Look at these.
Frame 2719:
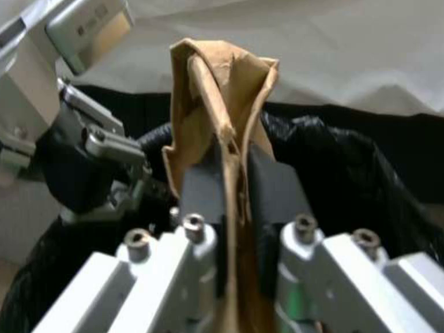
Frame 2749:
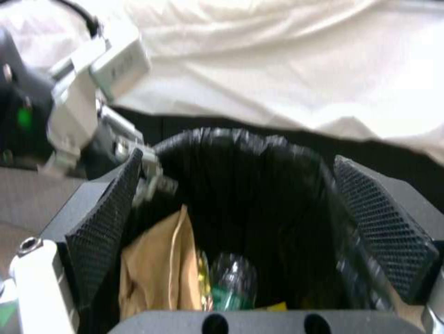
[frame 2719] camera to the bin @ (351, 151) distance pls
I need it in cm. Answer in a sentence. Along the camera's viewing axis, the bin @ (351, 151) is 16.5 cm out.
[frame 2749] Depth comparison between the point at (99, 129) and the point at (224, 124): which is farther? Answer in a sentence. Of the point at (99, 129) and the point at (224, 124), the one sitting further away is the point at (224, 124).
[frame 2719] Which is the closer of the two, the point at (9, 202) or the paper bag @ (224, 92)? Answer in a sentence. The nearer to the camera, of the point at (9, 202) and the paper bag @ (224, 92), is the paper bag @ (224, 92).
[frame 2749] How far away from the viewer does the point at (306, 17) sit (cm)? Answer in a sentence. The point at (306, 17) lies at roughly 37.0 cm from the camera.
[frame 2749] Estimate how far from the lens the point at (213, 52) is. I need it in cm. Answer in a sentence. Seen from the camera, the point at (213, 52) lies at a depth of 38.7 cm.
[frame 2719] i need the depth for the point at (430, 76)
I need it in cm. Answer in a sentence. The camera sees the point at (430, 76) at a depth of 40.7 cm.
